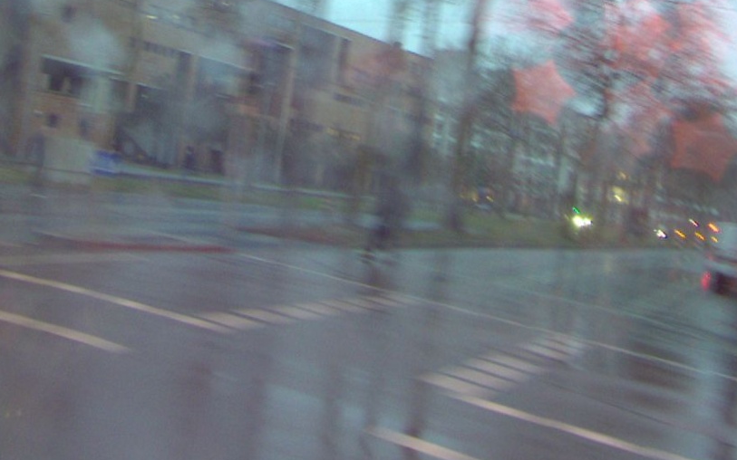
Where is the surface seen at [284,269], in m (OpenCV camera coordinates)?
(-1.33, 0.59, 14.05)

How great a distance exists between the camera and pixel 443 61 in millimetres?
68687

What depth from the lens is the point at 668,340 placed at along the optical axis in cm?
1509

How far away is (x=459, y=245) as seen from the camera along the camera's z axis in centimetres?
2701

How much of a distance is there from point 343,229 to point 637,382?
1295 cm

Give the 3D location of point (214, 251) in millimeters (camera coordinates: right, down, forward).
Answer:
(-2551, 350, 14702)

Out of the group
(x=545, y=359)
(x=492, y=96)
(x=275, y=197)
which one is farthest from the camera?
(x=492, y=96)

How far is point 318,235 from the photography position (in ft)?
67.9

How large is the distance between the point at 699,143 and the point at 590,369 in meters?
69.9

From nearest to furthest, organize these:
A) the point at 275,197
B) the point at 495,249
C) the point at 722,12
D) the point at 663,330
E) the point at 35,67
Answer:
the point at 663,330, the point at 495,249, the point at 275,197, the point at 722,12, the point at 35,67

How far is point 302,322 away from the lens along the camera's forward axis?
375 inches

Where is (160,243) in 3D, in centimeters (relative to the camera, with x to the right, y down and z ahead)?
(-327, 21, 1379)

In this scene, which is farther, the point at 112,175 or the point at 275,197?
the point at 275,197

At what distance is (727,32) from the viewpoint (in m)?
48.1

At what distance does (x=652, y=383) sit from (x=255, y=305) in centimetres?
432

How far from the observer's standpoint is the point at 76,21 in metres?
53.5

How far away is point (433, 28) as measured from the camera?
27.7 m

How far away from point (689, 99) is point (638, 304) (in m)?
39.3

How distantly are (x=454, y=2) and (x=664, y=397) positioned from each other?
26.3 metres

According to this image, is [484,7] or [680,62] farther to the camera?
[680,62]

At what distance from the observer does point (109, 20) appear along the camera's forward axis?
2193 inches

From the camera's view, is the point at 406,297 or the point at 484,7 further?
the point at 484,7

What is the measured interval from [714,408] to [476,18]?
890 inches
